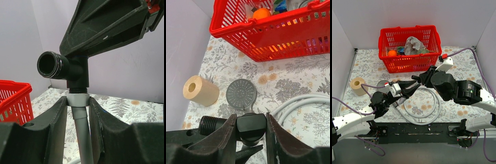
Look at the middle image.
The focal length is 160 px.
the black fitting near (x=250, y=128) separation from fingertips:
0.9 in.
